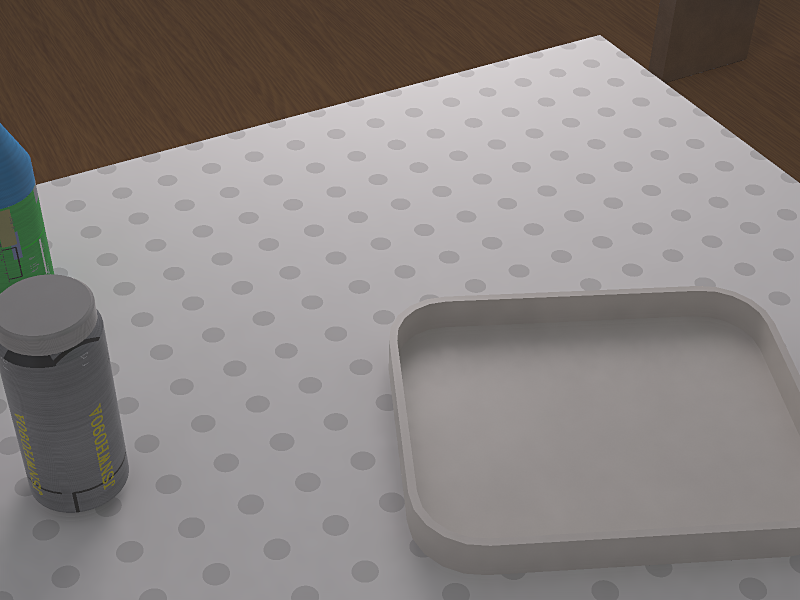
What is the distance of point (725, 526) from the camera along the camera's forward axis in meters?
0.747

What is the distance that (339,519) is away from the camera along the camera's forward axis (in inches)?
30.73

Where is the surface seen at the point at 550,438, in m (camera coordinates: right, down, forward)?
(0.101, 0.093, 0.833)

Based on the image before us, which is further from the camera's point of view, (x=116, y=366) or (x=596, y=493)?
(x=116, y=366)

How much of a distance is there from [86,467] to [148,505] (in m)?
0.054

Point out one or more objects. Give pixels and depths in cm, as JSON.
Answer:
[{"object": "jar", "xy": [61, 393], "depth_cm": 70.8}]

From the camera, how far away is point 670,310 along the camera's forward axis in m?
0.926

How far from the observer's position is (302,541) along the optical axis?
0.767 m

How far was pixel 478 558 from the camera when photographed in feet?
2.429

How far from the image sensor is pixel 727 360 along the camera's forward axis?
0.895 meters

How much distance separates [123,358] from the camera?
888 millimetres

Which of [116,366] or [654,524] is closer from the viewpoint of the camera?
[654,524]

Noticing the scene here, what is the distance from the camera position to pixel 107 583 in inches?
29.13

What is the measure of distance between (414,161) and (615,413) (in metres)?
0.335

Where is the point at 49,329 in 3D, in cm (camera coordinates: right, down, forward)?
(-19.3, 1.6, 68.7)

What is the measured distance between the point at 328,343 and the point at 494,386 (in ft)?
0.414

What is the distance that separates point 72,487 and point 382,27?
1.982 meters
